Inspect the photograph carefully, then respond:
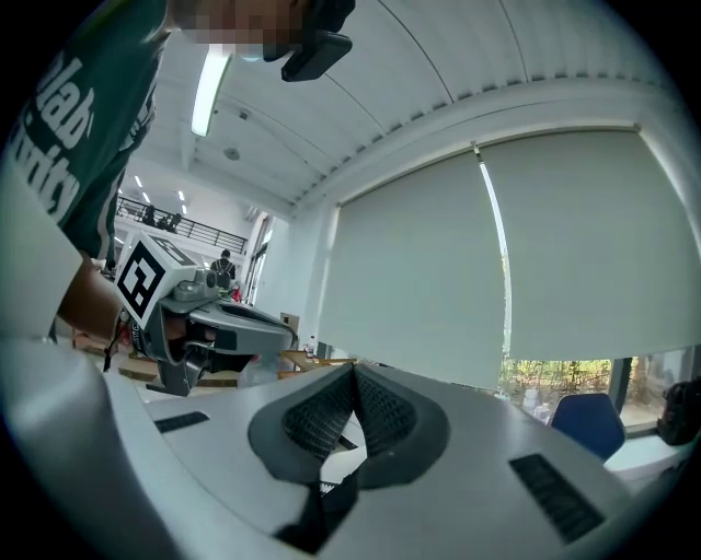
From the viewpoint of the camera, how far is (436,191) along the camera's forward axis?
1411mm

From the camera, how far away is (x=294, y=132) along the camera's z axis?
1.687m

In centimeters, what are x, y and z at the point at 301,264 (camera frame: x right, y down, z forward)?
(-82.4, -27.3, 253.9)

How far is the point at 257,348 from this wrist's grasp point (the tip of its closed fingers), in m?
0.099

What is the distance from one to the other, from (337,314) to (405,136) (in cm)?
230.1

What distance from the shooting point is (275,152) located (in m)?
1.980

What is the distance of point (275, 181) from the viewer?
8.589 feet

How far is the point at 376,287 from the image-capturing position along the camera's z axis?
1.668 meters

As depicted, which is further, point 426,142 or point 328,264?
point 328,264

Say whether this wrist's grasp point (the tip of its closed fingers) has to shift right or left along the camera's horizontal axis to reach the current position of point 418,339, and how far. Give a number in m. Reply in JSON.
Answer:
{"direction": "right", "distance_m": 0.523}

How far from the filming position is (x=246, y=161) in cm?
208.0

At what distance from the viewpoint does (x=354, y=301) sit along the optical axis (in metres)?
1.829

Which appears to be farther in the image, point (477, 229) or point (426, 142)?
point (426, 142)

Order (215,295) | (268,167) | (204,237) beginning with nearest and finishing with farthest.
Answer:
(215,295), (268,167), (204,237)

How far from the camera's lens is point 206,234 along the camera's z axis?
4.991 meters

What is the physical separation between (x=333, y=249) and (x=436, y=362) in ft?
6.217

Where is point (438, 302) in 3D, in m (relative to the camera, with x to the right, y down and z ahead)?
(0.657, 0.163, 1.200)

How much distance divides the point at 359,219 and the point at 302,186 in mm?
1561

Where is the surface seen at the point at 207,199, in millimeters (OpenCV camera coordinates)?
(-5727, -3211, 4833)

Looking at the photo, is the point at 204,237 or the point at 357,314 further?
the point at 204,237

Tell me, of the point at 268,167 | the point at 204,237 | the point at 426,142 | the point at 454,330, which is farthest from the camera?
the point at 204,237

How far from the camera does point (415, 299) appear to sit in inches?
52.89

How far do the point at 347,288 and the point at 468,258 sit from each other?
1.289 metres

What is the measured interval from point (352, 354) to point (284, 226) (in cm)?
330.2

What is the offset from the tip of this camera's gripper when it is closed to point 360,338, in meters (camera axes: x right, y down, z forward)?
(0.077, 0.529, 1.525)

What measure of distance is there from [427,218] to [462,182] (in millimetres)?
485

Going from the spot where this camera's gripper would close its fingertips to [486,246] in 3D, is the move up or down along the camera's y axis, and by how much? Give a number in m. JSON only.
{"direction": "up", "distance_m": 0.311}
